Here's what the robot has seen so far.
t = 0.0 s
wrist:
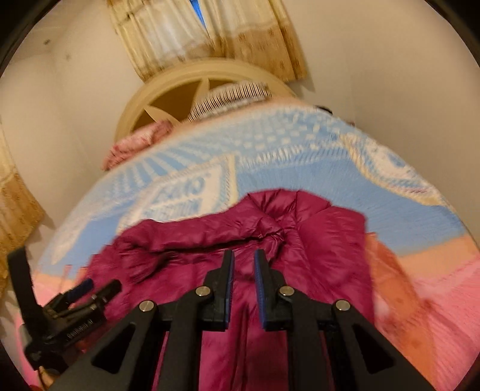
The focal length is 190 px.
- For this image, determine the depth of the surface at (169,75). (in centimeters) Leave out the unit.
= 118.0
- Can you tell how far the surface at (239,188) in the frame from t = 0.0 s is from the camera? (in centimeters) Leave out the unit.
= 36.2
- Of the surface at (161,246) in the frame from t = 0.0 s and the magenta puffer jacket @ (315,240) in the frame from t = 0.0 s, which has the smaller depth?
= magenta puffer jacket @ (315,240) in the frame from t = 0.0 s
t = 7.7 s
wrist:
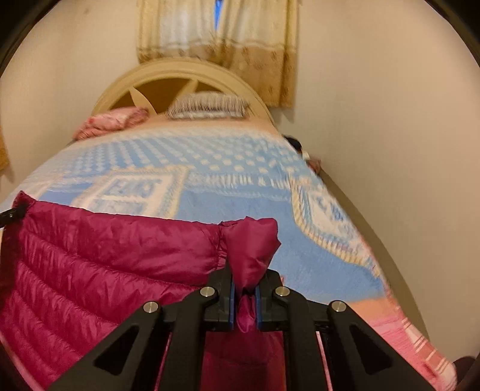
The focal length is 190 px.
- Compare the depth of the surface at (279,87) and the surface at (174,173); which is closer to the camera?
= surface at (174,173)
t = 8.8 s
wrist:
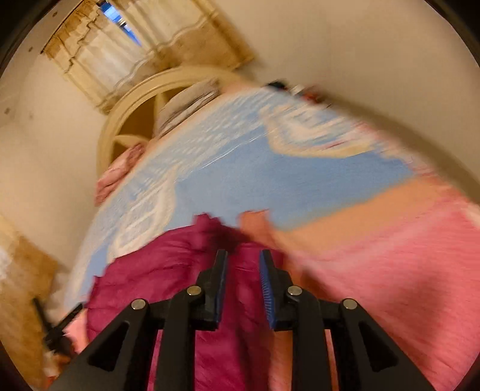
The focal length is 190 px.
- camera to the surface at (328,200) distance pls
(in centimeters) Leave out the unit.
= 19.7
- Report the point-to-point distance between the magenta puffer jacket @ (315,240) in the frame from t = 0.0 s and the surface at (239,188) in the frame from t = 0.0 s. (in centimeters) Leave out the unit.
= 21.1
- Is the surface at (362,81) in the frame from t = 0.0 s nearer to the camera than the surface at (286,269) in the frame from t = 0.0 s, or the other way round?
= surface at (286,269) in the frame from t = 0.0 s
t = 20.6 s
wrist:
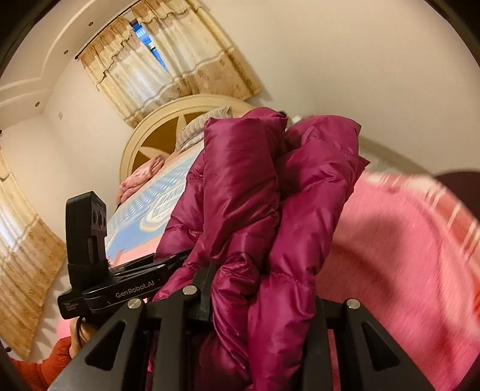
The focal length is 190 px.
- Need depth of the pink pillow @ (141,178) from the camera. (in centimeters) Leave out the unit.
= 145.4
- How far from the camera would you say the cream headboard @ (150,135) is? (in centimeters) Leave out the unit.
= 173.2
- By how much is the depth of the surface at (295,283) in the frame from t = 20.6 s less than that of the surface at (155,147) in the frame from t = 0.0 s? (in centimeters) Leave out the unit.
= 94.1
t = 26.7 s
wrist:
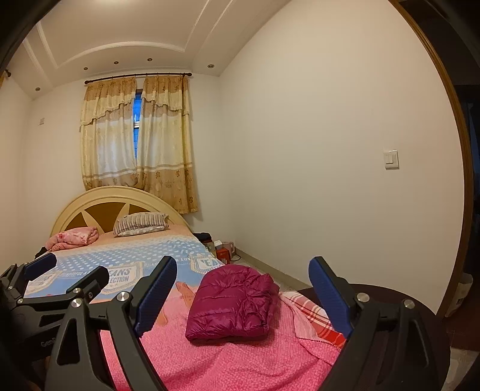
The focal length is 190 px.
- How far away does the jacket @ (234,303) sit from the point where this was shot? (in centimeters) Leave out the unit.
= 42.3
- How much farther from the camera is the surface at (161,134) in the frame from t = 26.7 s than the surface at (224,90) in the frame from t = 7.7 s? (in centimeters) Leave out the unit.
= 67.8
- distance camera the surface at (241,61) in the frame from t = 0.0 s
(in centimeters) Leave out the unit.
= 114.8
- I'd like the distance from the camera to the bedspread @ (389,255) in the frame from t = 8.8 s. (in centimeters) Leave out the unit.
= 12.1
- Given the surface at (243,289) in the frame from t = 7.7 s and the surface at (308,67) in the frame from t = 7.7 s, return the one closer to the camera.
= surface at (243,289) in the frame from t = 7.7 s
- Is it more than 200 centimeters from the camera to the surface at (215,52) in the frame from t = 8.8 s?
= No
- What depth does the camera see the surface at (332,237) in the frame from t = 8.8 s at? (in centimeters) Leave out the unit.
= 16.9
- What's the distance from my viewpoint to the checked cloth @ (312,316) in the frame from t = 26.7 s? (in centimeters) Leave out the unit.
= 41.5
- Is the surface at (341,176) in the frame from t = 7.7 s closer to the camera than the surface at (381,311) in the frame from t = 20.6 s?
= No
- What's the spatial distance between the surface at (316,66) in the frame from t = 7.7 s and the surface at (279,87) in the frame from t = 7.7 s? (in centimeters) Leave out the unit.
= 45.6
